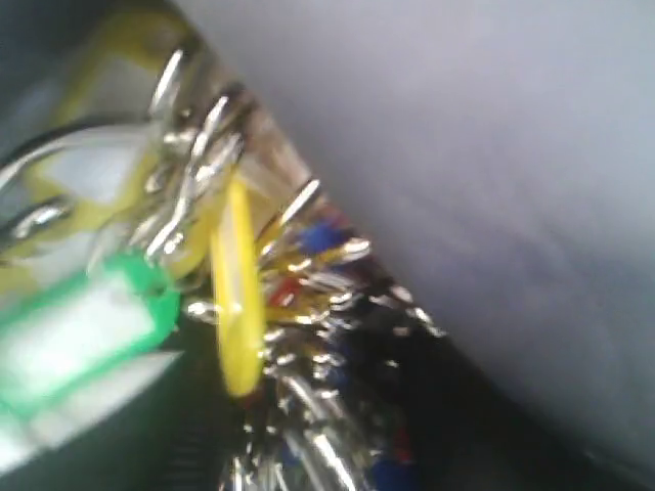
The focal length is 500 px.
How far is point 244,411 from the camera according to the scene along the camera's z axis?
0.285 ft

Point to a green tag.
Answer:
[82, 327]

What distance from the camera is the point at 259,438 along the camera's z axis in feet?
0.316

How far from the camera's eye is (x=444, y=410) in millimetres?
80

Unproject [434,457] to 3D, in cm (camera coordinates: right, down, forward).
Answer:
(1.5, 3.3, 7.3)

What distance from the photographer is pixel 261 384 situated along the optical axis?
3.73 inches

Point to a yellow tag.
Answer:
(237, 308)

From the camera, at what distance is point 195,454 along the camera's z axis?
66mm

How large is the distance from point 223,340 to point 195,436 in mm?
23

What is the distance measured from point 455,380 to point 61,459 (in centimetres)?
6.0

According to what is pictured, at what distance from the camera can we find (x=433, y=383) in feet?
0.286

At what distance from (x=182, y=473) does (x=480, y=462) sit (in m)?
0.038

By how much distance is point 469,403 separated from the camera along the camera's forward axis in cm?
8.2

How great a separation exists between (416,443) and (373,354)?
0.022m

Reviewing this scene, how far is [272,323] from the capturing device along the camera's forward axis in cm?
10.3

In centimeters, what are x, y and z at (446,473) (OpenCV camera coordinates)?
(1.6, 3.3, 6.7)
